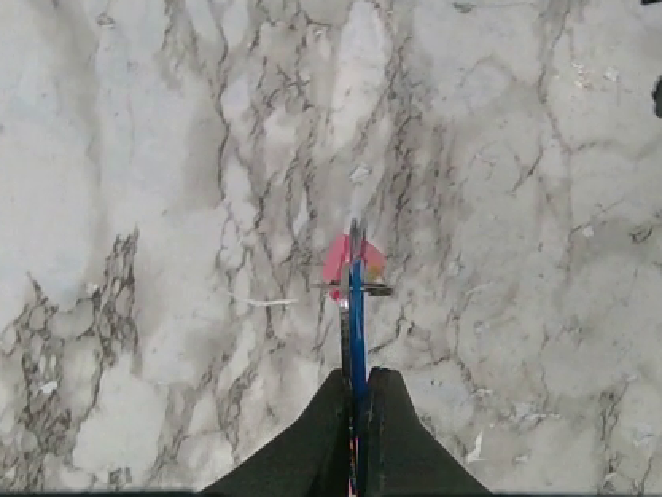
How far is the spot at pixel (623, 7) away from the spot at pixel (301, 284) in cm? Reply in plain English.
The straight-line distance between the spot at pixel (623, 7) and the spot at pixel (301, 284) is 22.0 centimeters.
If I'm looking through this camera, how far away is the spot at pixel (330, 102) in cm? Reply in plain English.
Along the camera's viewing axis, the spot at pixel (330, 102) is 32.4 centimeters out.
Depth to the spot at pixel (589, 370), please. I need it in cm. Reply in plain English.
The spot at pixel (589, 370) lies at roughly 31.8 centimeters from the camera.
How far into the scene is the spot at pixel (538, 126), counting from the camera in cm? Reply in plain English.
The spot at pixel (538, 126) has a depth from the camera of 32.1 centimeters.
